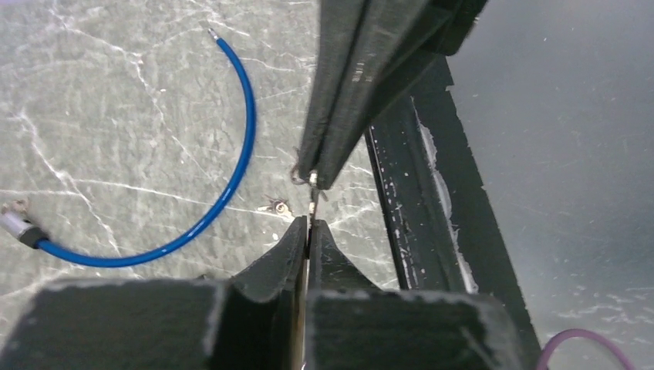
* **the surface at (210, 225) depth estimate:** 0.423 metres
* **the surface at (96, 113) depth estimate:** 0.499 metres
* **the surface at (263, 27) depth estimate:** 0.521 metres
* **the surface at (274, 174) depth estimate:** 0.437 metres
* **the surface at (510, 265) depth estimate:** 0.368 metres
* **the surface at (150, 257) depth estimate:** 0.411 metres
